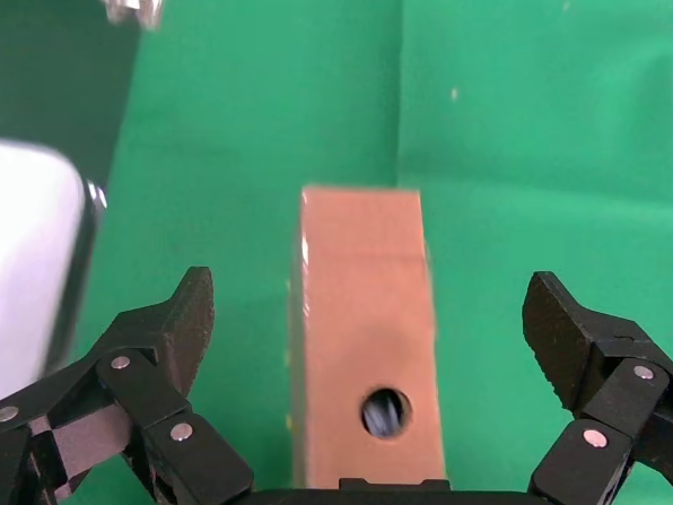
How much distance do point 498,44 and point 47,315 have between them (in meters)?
0.534

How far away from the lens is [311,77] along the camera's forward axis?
525 mm

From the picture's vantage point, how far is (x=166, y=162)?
0.494 metres

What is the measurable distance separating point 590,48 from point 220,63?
40.8cm

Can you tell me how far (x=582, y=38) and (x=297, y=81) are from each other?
32.3 cm

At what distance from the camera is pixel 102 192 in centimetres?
48.5

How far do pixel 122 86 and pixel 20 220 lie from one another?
171 mm

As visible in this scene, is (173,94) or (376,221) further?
(173,94)

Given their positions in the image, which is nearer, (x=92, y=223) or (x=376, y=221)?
(x=376, y=221)

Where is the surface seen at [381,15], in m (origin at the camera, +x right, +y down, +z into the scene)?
(0.050, -0.266, 0.551)

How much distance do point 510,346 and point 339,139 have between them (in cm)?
26.1

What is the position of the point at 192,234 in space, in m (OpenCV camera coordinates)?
(-0.138, -0.017, 0.474)

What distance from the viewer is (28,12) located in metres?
0.542

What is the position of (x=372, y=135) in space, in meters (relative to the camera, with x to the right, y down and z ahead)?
(0.036, -0.120, 0.505)

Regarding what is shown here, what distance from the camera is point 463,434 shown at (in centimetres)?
42.5

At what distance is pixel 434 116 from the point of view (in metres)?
0.513

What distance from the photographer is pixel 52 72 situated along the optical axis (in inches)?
20.52

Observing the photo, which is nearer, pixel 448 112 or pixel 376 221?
pixel 376 221

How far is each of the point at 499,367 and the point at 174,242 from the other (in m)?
0.324

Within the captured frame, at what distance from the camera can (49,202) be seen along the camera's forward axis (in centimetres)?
47.3

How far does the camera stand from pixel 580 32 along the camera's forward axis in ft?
1.806
